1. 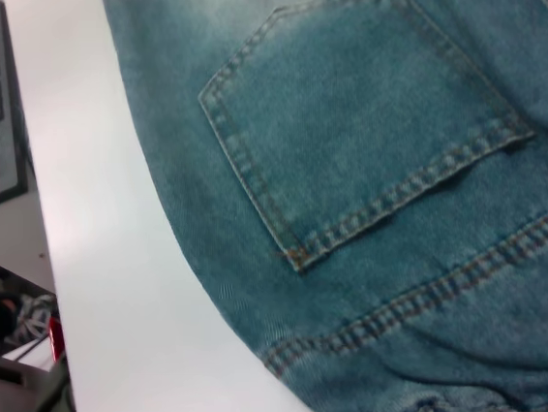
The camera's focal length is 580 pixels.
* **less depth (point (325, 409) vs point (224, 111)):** point (325, 409)
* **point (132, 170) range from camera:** 12.3 inches
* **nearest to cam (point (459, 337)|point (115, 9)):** point (459, 337)
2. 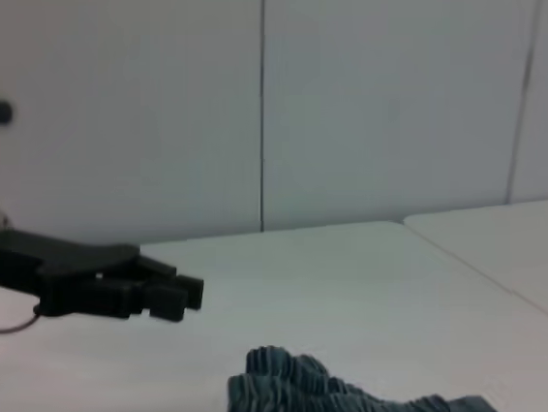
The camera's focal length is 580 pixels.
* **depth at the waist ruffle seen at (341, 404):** 13.7 inches
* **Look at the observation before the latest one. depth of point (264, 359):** 9.5 inches
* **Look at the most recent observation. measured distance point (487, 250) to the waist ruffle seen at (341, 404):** 16.8 inches
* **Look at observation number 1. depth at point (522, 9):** 10.7 inches
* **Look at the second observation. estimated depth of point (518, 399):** 17.2 inches
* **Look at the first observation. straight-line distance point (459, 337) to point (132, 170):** 7.2 inches
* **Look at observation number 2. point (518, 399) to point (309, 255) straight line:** 12.1 inches
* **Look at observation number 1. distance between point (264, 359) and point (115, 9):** 9.3 inches
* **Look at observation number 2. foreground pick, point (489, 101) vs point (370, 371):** point (370, 371)
